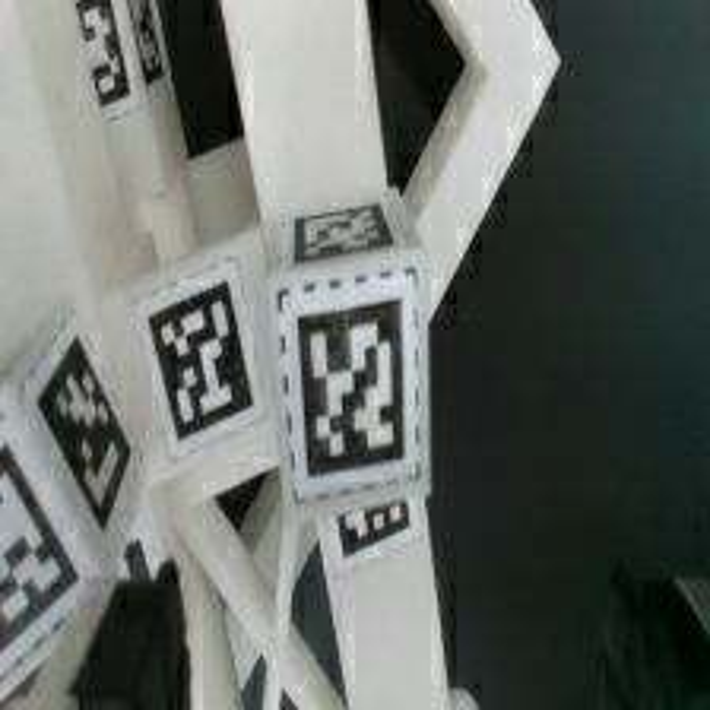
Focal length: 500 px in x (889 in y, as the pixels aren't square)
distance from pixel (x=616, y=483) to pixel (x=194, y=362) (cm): 23
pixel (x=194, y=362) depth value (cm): 13
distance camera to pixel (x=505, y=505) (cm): 26
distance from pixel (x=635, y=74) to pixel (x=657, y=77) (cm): 1
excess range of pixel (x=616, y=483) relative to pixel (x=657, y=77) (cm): 4
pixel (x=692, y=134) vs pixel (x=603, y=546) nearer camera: pixel (x=692, y=134)
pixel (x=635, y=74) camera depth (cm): 22
